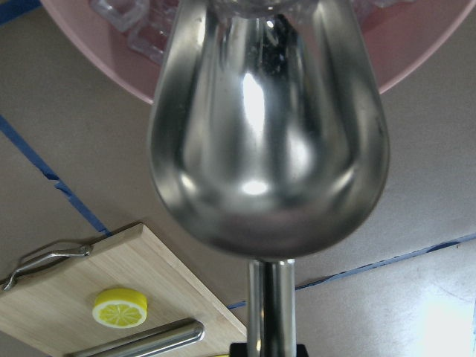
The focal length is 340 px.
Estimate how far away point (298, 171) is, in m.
0.100
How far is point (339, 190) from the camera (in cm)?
10.3
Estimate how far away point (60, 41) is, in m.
0.236
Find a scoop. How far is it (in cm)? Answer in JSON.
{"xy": [268, 142], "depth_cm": 9.8}
